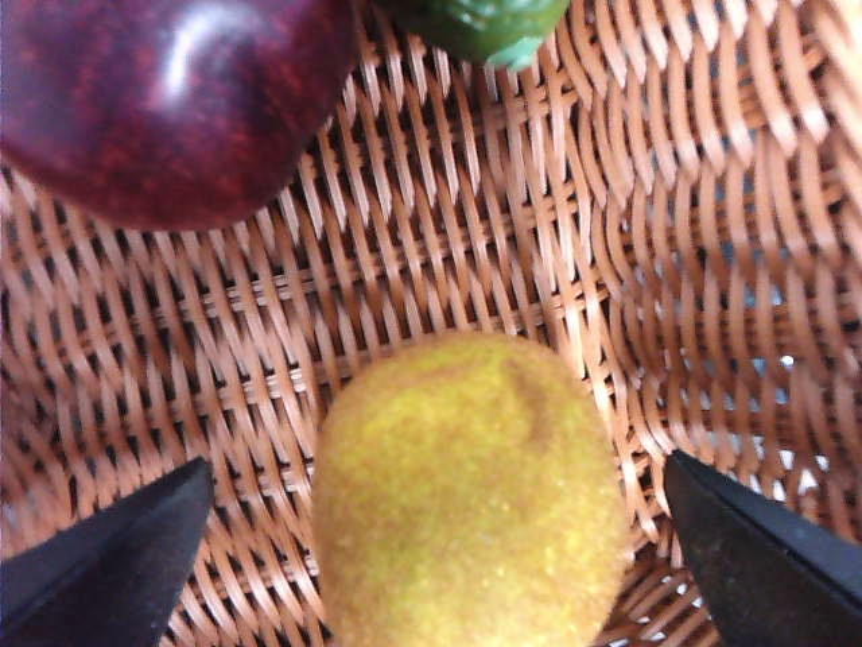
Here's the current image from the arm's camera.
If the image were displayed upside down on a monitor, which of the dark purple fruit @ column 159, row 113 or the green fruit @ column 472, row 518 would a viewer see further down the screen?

the dark purple fruit

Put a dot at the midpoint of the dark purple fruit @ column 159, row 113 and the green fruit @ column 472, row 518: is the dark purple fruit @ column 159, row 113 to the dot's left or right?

left

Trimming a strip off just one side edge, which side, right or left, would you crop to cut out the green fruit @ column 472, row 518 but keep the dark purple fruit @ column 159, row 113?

right

